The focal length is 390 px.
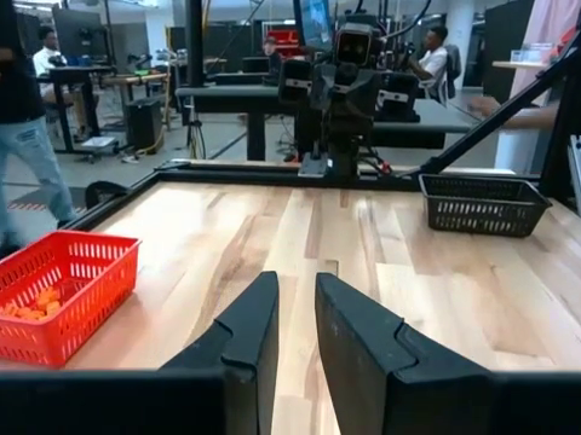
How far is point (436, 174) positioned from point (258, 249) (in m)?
0.379

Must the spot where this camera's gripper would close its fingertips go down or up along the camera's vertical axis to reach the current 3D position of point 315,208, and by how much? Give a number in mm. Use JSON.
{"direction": "up", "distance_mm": 35}

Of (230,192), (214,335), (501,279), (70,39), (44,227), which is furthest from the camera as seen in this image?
(70,39)

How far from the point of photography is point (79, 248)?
1.355 feet

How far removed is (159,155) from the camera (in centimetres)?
427.2

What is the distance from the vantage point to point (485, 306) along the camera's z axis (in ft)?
1.314

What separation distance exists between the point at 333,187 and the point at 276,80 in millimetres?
517

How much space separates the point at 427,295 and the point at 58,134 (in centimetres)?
521.3

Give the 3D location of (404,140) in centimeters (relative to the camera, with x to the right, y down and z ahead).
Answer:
(29.0, -19.6, 102.4)

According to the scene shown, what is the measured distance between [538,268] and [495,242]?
0.071 metres

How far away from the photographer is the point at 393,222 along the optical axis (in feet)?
1.945

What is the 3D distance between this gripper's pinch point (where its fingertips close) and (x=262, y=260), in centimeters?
37.6

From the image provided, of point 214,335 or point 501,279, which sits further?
point 501,279

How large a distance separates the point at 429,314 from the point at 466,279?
0.298 ft

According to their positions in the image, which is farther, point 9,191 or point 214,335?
point 9,191

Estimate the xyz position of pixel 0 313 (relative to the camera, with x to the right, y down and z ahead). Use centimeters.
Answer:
(-26.6, 8.8, 33.8)

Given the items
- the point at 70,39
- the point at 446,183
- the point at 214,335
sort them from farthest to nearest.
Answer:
the point at 70,39 → the point at 446,183 → the point at 214,335

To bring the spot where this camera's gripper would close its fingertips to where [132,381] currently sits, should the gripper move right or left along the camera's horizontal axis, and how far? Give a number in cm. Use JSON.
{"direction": "left", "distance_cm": 1.6}

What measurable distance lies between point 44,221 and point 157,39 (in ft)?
10.646

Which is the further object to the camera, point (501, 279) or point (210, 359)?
point (501, 279)

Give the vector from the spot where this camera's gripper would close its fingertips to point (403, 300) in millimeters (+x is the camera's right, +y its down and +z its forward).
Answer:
(113, 65, 299)

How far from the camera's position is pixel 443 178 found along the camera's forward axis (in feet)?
2.097

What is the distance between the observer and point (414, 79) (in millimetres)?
532

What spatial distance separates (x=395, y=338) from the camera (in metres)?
0.069

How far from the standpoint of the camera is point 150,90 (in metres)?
5.064

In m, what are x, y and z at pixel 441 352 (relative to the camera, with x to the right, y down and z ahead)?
(0.025, 0.022, 0.066)

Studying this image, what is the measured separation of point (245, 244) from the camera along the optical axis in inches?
20.51
